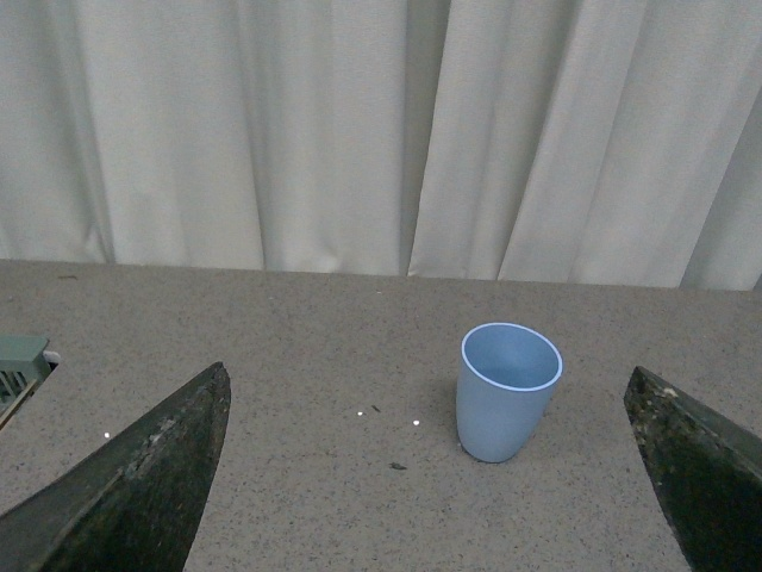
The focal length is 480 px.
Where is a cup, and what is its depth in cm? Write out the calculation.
Pixel: (512, 366)
Edge pixels: (501, 462), (515, 324)
Span in pixels = sqrt((515 - 501)^2 + (462 - 324)^2) = 139 px
True span ≈ 11.7 cm
Depth = focal length * true span / span in pixels = 480 * 11.7 / 139 = 40.4 cm
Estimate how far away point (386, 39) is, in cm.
49.5
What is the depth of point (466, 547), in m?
0.35
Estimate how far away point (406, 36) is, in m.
0.50
